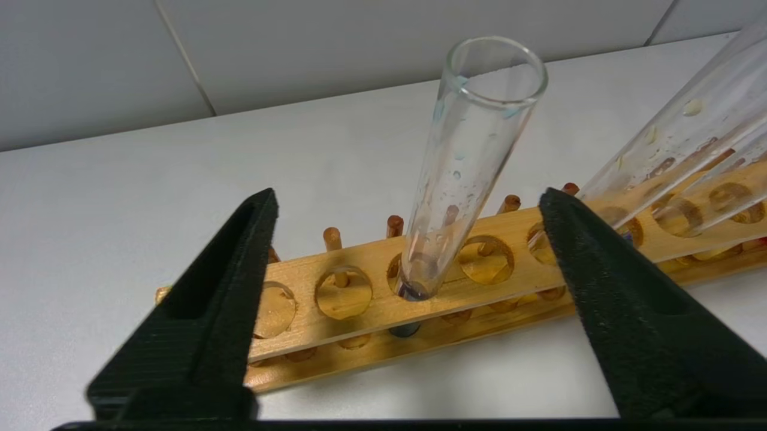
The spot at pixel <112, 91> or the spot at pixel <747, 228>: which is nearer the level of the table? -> spot at pixel <112, 91>
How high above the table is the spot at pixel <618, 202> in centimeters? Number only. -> 13.1
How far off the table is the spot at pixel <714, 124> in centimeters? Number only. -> 16.7
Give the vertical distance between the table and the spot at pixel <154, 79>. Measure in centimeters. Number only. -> 3.7
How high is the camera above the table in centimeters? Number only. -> 23.3
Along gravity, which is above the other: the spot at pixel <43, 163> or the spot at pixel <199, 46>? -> spot at pixel <199, 46>
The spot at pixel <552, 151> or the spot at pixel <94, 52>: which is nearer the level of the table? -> spot at pixel <552, 151>
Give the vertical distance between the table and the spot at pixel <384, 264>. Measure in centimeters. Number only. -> 8.9
